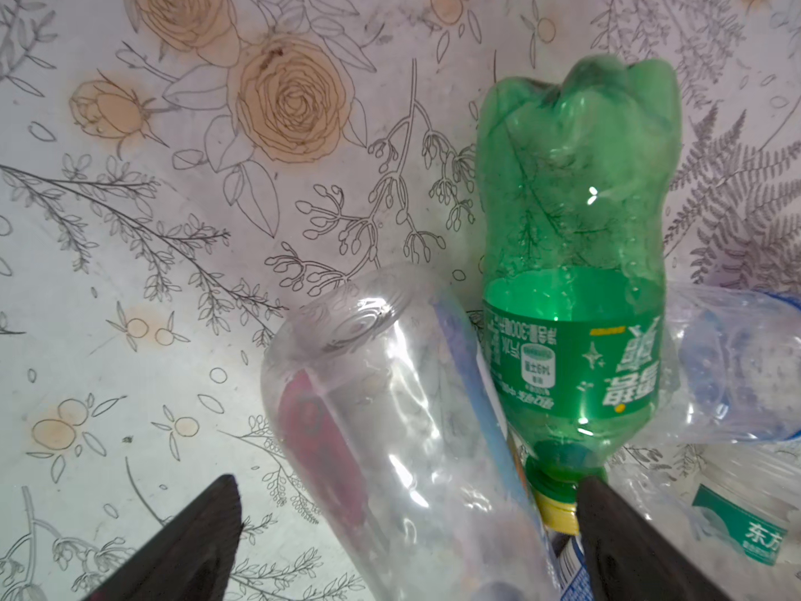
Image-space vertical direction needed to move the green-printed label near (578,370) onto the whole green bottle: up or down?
Up.

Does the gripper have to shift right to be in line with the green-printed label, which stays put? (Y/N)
Y.

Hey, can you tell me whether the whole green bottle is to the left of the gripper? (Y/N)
N.

